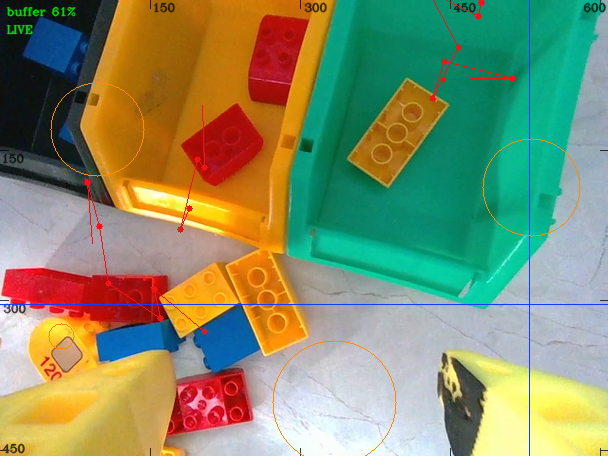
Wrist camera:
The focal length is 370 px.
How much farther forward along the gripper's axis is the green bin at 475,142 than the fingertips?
17.9 centimetres
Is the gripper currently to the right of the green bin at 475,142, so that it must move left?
No
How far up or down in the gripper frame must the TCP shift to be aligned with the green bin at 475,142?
1.5 centimetres up
